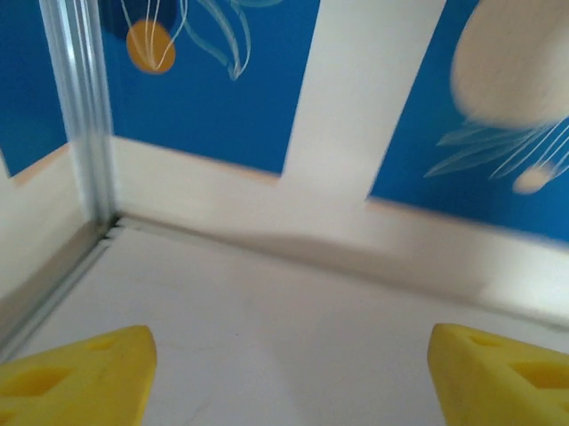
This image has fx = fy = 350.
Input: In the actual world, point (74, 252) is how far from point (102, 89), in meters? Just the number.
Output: 0.236
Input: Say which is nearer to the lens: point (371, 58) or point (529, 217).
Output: point (371, 58)
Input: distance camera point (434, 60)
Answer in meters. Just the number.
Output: 0.389
